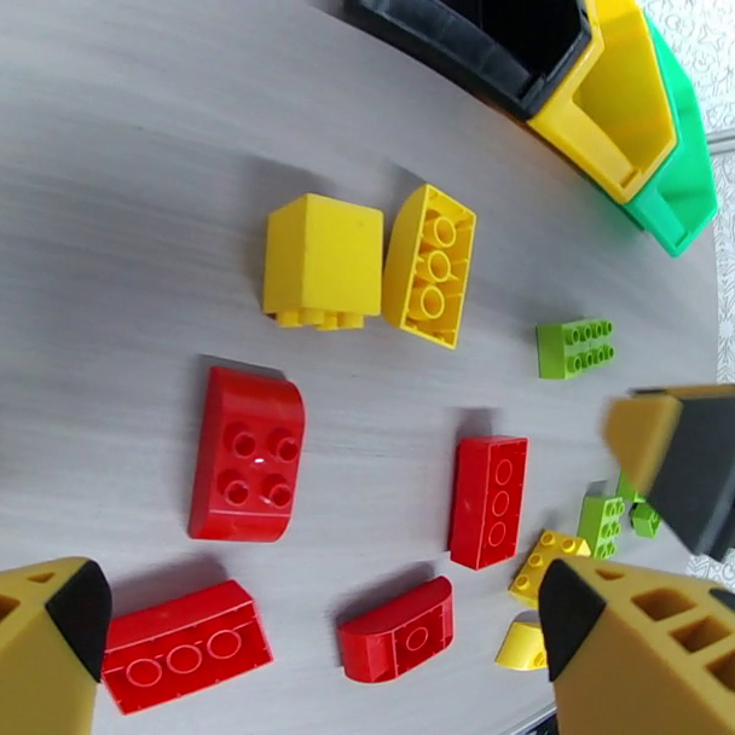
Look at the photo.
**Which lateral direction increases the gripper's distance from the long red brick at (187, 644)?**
right

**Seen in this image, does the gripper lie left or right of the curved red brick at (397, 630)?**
left

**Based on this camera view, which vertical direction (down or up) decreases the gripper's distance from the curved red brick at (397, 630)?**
down

